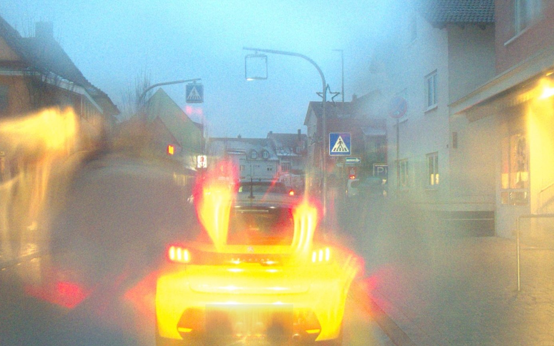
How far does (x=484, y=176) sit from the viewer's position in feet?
70.4

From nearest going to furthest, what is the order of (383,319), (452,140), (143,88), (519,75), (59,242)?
1. (383,319)
2. (519,75)
3. (59,242)
4. (452,140)
5. (143,88)

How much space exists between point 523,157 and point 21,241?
525 inches

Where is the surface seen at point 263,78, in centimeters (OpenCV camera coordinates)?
(-47, -310, 2226)

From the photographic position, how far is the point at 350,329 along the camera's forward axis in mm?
5560

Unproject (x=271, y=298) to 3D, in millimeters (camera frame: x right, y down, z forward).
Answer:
(-47, 985, 5266)

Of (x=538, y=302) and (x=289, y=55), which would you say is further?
(x=289, y=55)

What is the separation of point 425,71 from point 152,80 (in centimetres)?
1195

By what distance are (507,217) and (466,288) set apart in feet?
26.8

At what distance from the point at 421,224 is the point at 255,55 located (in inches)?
311

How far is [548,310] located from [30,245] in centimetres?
1464

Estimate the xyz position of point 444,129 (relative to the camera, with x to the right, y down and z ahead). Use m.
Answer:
(5.71, -1.40, 22.02)

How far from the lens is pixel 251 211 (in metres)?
5.77

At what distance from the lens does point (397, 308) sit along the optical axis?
7.89 m

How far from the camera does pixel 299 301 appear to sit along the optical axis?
527cm

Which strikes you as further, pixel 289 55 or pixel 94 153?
pixel 94 153

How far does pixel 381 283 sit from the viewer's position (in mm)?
9899

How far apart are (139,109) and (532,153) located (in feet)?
61.6

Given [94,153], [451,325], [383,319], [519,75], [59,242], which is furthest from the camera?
[94,153]

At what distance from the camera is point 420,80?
2466cm

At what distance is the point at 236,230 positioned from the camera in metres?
5.34

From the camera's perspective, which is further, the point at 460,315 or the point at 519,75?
the point at 519,75

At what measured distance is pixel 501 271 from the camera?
10306 mm
